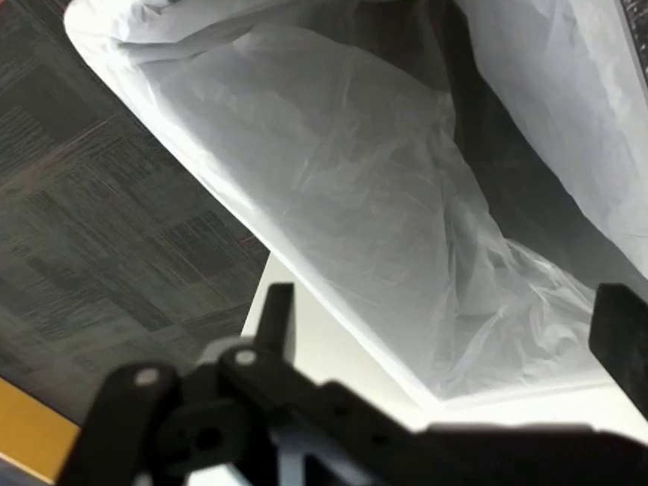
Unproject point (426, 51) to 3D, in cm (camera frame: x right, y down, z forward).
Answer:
(12.8, -24.1, 68.9)

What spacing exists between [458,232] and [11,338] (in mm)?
2329

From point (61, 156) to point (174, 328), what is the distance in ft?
2.523

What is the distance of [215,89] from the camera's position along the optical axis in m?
0.389

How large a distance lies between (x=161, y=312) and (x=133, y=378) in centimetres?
196.6

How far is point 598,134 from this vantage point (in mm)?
346

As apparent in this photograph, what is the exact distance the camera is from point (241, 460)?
0.115m

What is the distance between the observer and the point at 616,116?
0.316m

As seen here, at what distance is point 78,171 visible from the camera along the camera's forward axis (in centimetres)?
156.9

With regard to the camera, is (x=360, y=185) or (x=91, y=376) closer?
(x=360, y=185)

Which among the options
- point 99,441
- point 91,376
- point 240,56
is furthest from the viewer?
point 91,376

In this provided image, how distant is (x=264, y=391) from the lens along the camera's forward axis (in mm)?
104

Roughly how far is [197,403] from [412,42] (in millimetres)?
692

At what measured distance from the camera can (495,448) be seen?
0.091 meters

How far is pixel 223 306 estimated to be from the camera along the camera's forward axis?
1.888 meters

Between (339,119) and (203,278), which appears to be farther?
(203,278)

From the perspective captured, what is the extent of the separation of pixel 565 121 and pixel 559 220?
209mm

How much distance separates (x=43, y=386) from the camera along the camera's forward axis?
8.586 ft

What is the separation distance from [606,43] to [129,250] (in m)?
1.680

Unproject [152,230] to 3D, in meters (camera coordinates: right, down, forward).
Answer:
(-0.518, -0.037, 1.685)

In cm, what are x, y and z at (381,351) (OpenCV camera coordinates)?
(5.4, 10.2, 51.6)

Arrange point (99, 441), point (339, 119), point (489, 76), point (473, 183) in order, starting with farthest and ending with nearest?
point (473, 183) > point (489, 76) > point (339, 119) > point (99, 441)

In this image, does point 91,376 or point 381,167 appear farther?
point 91,376
